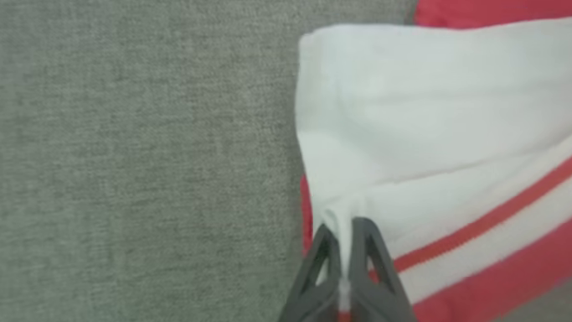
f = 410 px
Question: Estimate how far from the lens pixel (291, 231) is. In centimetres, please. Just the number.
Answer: 12

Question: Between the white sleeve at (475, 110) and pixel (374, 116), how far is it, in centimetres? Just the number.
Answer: 4

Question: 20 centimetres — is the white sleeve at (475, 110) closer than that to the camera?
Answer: yep

